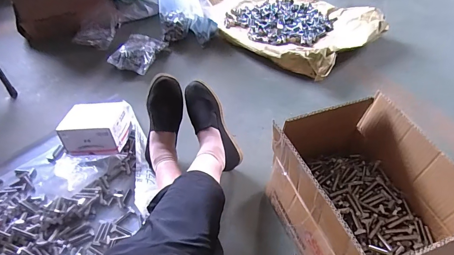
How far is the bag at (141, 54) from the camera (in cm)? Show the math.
Opposite edges: (107, 61), (168, 44)
True size ~ 23.6 cm
Size in the image = sqrt((168 - 107)**2 + (61 - 44)**2) = 63 px
Focal length ~ 310 px
Depth = focal length * true size / size in the image = 310 * 23.6 / 63 = 116.1 cm
